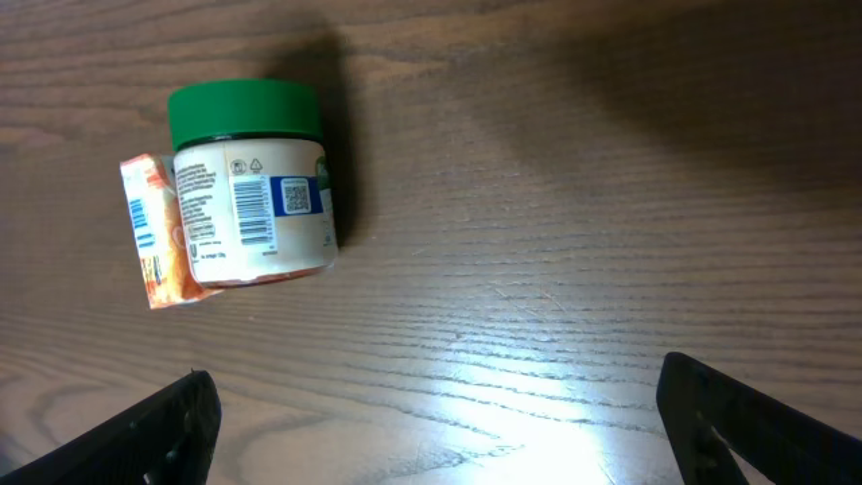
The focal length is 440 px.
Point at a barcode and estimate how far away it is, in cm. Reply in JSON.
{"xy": [252, 196], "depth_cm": 17.9}
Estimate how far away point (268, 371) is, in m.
0.262
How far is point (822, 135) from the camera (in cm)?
15.7
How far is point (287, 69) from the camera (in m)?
0.234
